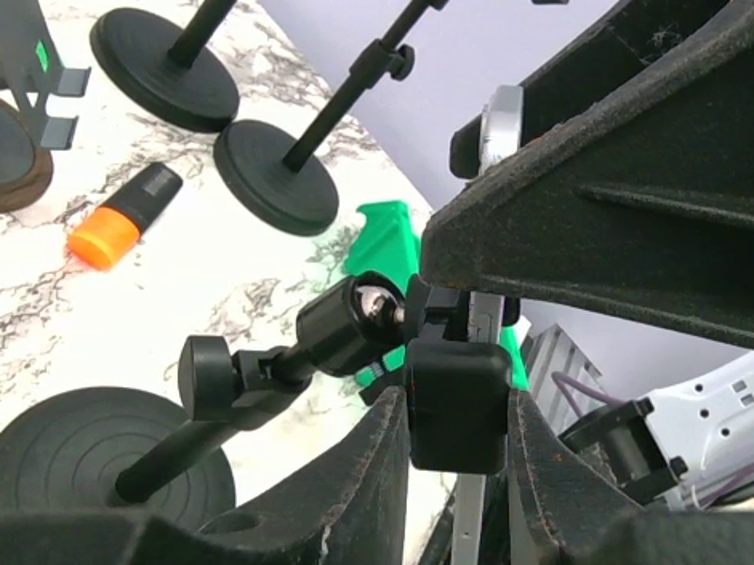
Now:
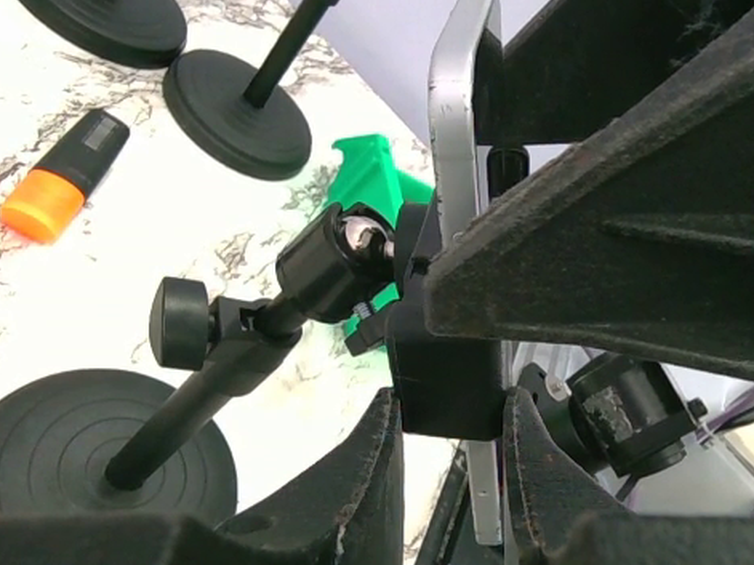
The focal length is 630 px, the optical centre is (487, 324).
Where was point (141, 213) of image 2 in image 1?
[185, 253]
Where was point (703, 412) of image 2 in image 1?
[684, 469]
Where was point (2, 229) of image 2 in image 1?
[68, 255]
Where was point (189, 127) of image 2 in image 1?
[233, 183]
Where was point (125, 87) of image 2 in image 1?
[182, 146]
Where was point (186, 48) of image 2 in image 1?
[237, 118]
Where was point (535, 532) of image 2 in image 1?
on the gripper
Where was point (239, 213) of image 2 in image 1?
[269, 261]
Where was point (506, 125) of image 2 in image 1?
moved
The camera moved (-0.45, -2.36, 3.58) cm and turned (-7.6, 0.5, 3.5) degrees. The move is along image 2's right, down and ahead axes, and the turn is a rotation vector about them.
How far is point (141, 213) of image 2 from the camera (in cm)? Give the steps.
Same point in image 1: (185, 253)
Lens distortion: small
Corrected for the turn = (185, 253) rotated by (7.6, -0.5, -3.5) degrees = (165, 186)
Parallax in y = 186 − 213 = -27 px
Pixels from centre = 186 − 324 = -138 px
Depth = (focal length × move down − pixels from centre × move ahead) / parallax = (630 × (-2.36) − (-138) × 3.58) / (-27) = (-1486.8 − (-494.04)) / (-27) = -992.76 / (-27) = 36.8 cm
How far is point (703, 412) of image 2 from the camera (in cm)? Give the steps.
Same point in image 1: (684, 469)
Lens distortion: small
Corrected for the turn = (684, 469) rotated by (7.6, -0.5, -3.5) degrees = (680, 371)
Parallax in y = 371 − 412 = -41 px
Pixels from centre = 371 − 324 = 47 px
Depth = (focal length × move down − pixels from centre × move ahead) / parallax = (630 × (-2.36) − 47 × 3.58) / (-41) = (-1486.8 − 168.26) / (-41) = -1655.06 / (-41) = 40.4 cm
